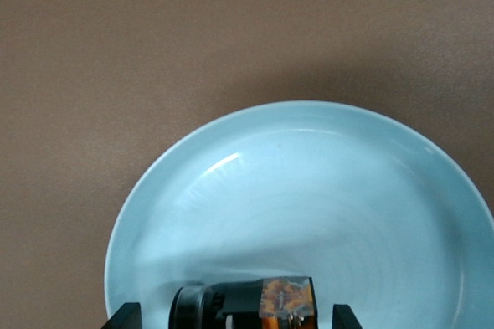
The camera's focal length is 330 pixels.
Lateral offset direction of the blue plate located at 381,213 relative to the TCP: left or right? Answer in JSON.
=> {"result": "right"}
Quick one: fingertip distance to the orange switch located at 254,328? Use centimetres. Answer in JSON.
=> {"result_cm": 3.0}
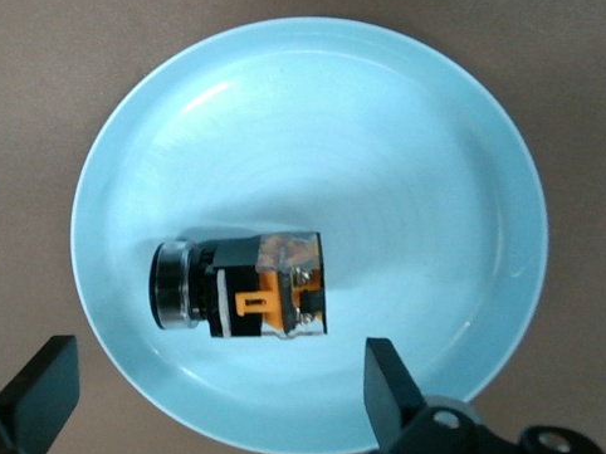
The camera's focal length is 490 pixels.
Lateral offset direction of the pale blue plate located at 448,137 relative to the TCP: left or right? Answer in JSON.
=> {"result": "right"}
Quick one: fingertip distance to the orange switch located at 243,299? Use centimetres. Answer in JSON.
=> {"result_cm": 2.4}
